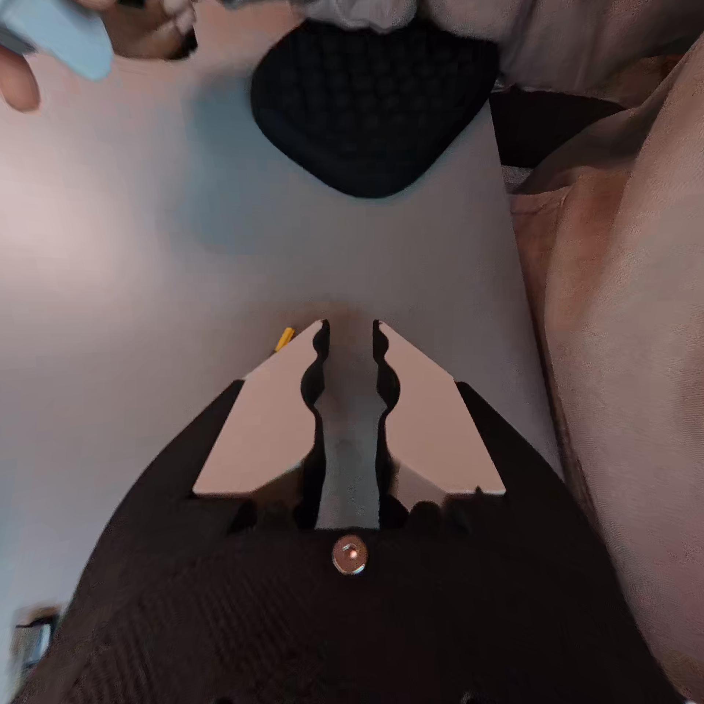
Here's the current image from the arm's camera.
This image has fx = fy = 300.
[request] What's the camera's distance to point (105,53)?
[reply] 12.3 cm
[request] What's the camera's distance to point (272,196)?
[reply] 18.7 cm
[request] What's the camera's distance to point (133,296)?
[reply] 16.2 cm
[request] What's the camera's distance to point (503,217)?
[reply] 20.6 cm
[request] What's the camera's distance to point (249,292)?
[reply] 17.1 cm
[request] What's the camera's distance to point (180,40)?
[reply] 16.0 cm
